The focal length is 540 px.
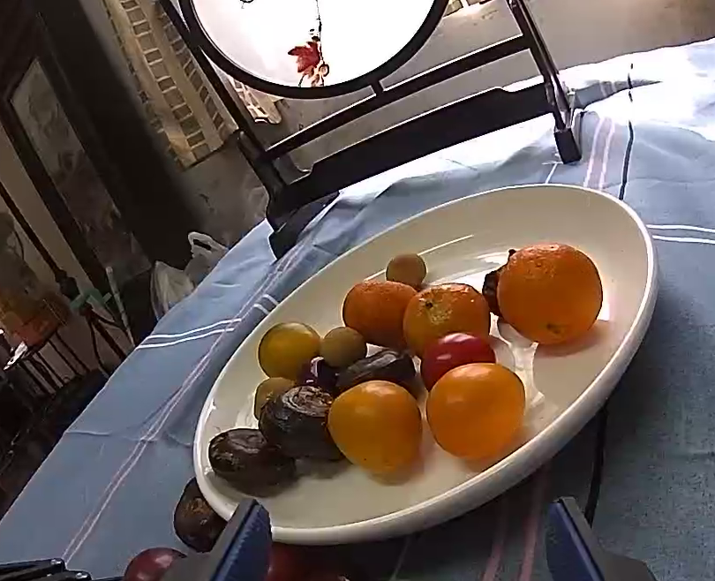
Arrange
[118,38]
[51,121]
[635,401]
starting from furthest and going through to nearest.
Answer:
[51,121] > [118,38] > [635,401]

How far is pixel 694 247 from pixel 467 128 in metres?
0.325

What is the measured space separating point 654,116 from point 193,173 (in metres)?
1.583

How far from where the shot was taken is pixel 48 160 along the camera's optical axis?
1737 millimetres

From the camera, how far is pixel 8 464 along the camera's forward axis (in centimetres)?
307.3

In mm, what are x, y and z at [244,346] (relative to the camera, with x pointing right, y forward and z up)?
(-74, 352, -36)

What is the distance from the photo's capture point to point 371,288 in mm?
287

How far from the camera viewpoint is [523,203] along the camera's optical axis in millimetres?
320

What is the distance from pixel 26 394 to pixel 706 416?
4.126m

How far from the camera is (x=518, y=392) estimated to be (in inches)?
7.50

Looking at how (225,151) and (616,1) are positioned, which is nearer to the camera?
(616,1)

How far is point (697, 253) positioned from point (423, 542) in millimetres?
195

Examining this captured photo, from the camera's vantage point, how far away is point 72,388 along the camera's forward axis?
3031mm

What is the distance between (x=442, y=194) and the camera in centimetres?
51.3

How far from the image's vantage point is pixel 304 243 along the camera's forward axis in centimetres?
58.8

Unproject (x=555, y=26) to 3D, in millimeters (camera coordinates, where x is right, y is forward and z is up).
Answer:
(407, 1025, 589)

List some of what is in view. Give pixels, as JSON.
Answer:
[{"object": "plate", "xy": [619, 351]}]

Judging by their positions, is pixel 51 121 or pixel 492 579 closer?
pixel 492 579
